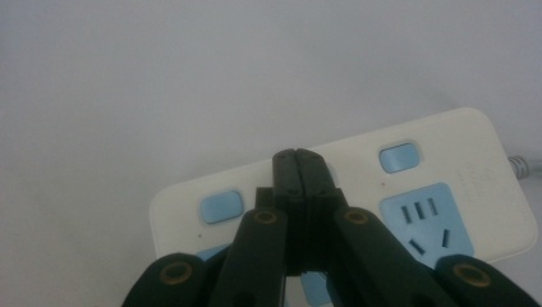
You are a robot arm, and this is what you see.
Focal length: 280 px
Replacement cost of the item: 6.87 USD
Q1. Which lies at the greater depth: the surface at (27, 250) or the surface at (495, 74)?
A1. the surface at (495, 74)

Q2. Out of the surface at (449, 35) and the power strip at (448, 166), which is closer in?
A2. the power strip at (448, 166)

Q3. Need depth of the surface at (399, 70) from the camera. No need to be exact. Spell it out.
A3. seventeen centimetres

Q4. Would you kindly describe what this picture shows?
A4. A dark gripper with closed fingers is positioned over a white power strip lying on a plain, pale surface.

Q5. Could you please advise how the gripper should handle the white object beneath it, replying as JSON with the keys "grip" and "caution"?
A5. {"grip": "Hold it gently by the edges of its casing", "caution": "Keep the fingers out of the socket holes and avoid pulling on the cord"}

Q6. So how far away from us is the surface at (143, 182) in this picture? No need to be exact. Spell it out.
A6. fifteen centimetres

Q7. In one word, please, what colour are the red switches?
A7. Blue

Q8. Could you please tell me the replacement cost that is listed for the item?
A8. The listed replacement cost is 6.87 USD.

